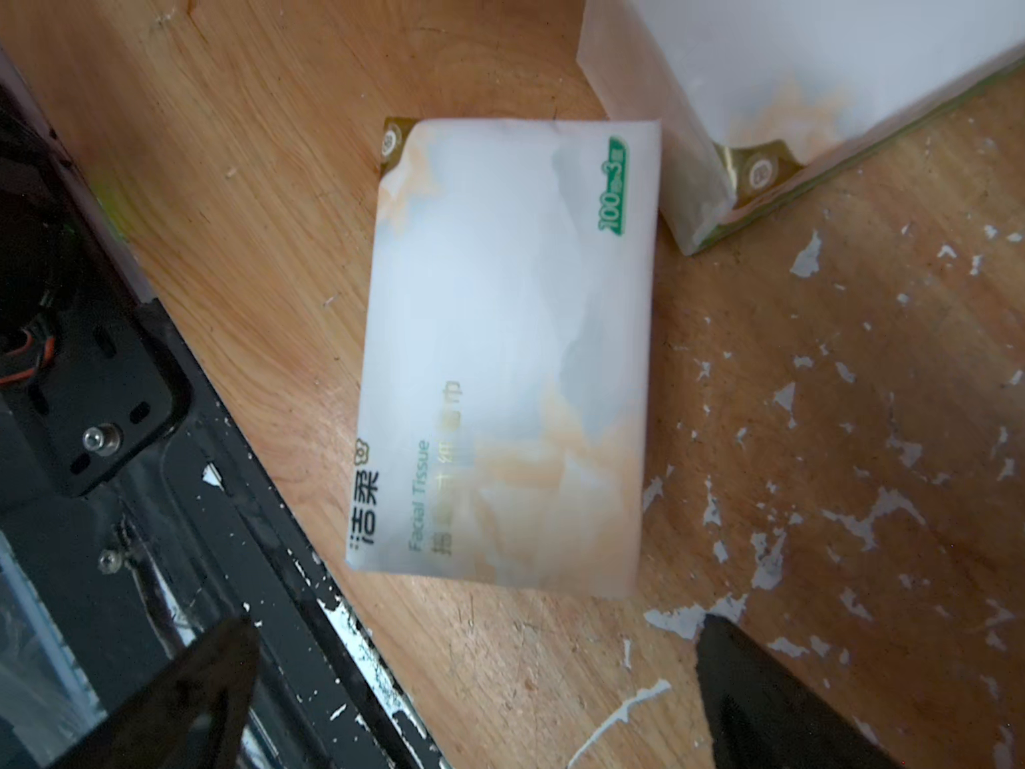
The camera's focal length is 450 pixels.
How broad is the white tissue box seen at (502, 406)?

approx. 84 millimeters

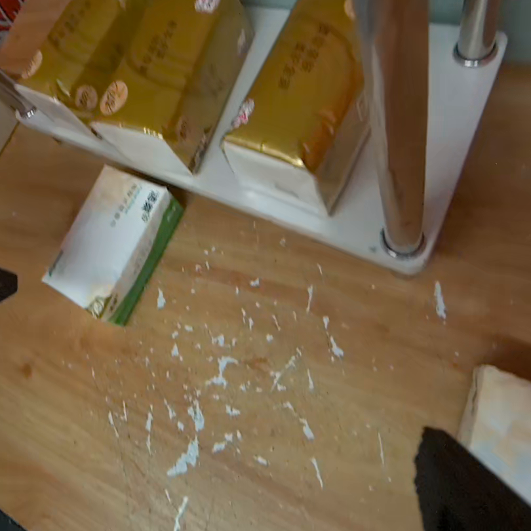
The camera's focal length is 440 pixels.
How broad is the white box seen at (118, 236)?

approx. 97 millimeters

